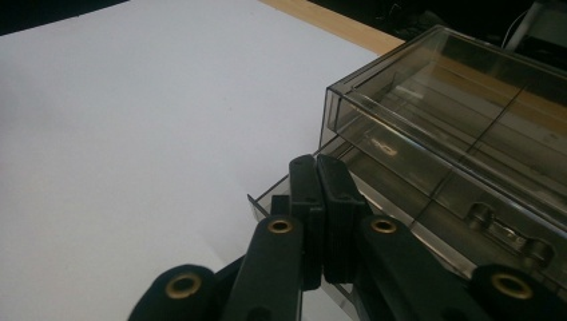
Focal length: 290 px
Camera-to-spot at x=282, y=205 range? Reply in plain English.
The range from the camera to the spot at x=282, y=205 is 9.1 cm.

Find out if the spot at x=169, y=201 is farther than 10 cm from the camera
yep

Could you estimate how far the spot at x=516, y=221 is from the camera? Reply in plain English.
The camera is separated from the spot at x=516, y=221 by 12.7 cm.

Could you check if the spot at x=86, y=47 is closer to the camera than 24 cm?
nope

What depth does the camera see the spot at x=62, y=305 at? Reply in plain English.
The distance between the lens and the spot at x=62, y=305 is 19.2 cm.

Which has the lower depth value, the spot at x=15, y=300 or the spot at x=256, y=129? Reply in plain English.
Of the spot at x=15, y=300 and the spot at x=256, y=129, the shallower in depth is the spot at x=15, y=300.

